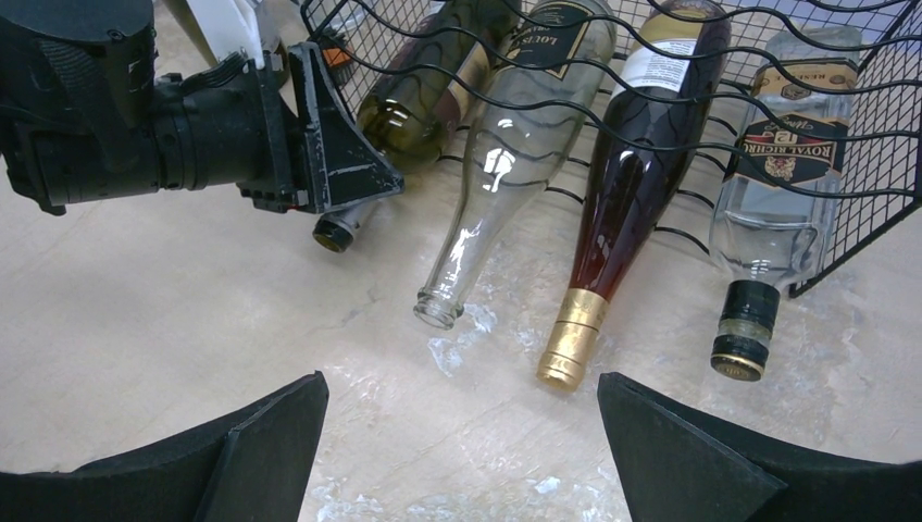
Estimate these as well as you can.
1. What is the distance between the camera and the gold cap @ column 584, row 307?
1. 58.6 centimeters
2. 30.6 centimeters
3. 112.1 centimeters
2
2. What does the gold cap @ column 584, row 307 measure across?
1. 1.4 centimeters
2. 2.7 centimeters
2
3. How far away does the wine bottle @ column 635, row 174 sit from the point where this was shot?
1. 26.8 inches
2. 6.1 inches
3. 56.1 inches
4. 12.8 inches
4
